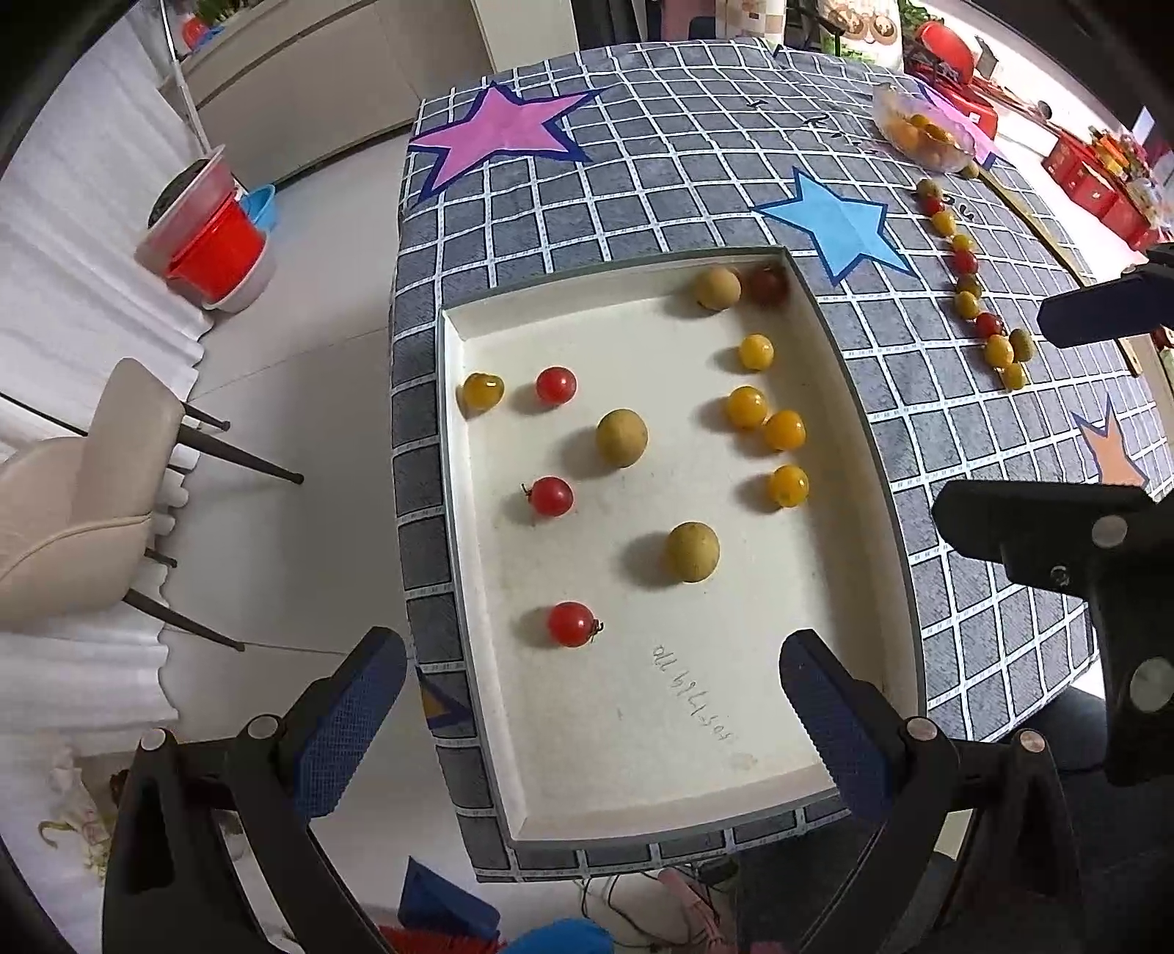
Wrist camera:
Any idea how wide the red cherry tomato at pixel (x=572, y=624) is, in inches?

It measures about 0.8 in.

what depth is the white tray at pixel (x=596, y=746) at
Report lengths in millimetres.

Depth: 200 mm.

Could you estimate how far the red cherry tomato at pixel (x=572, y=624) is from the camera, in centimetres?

Roughly 19.8 cm.

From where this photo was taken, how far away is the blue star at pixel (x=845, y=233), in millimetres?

It's 255 mm away.

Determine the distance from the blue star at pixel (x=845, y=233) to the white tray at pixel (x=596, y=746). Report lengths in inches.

About 14.7 in.

